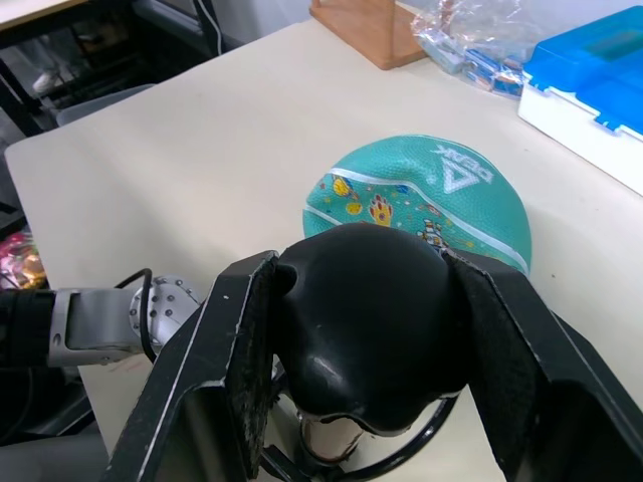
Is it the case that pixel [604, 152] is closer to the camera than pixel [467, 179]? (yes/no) no
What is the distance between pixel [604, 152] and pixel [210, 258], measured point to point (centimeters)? I'd say 45.8 cm.
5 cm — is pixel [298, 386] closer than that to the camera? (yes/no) no
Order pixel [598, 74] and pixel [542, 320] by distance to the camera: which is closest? The closer one is pixel [542, 320].
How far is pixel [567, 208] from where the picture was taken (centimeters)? The depth is 41.9 cm.
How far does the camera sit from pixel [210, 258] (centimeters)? Around 44.0 cm.
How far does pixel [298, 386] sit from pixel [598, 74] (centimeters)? The distance is about 52.3 cm.
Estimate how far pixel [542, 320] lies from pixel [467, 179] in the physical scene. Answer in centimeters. roughly 22.0 cm
